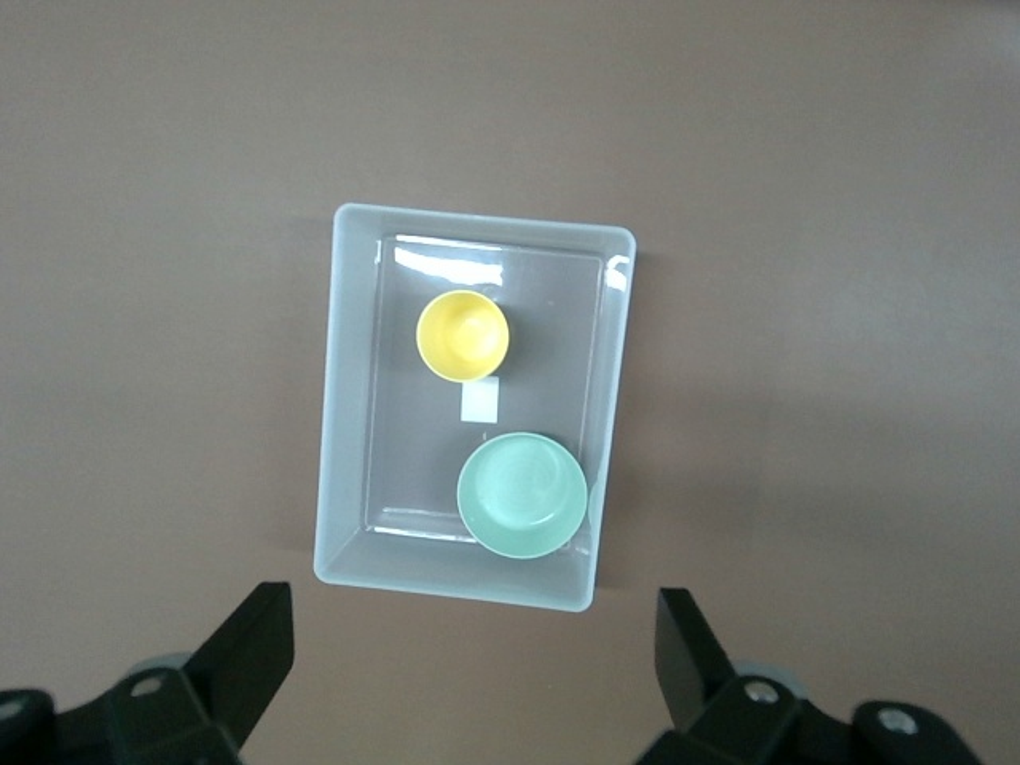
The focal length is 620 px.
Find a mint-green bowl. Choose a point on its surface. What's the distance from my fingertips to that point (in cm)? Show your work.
Where the fingertips would meet: at (476, 622), depth ≈ 16.4 cm
Mint-green bowl: at (521, 486), depth ≈ 61.5 cm
Forward = object depth - fingertip depth = 61.5 - 16.4 = 45.1 cm
Right of the fingertips ≈ 1.7 cm
Down from the fingertips ≈ 3.5 cm
Straight-line distance = √(forward² + right² + down²) = √(45.1² + 1.7² + 3.5²) = 45.3 cm
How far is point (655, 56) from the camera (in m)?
0.565
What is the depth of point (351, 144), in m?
0.585
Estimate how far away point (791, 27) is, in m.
0.556
